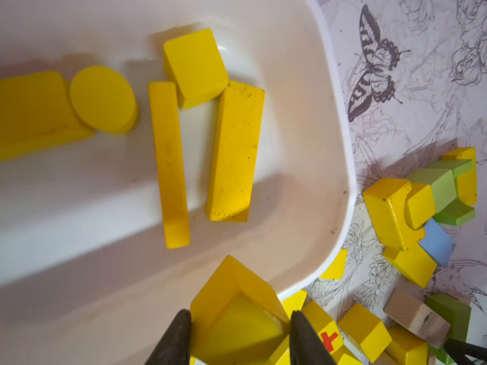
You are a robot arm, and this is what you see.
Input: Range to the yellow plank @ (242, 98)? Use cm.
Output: 15
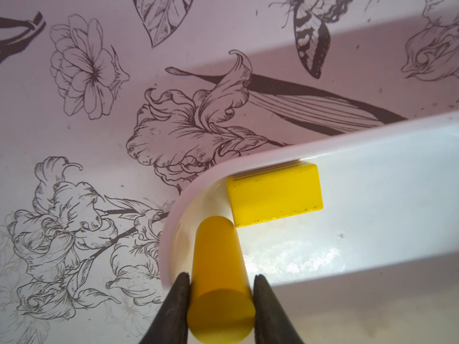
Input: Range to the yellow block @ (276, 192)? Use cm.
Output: 13
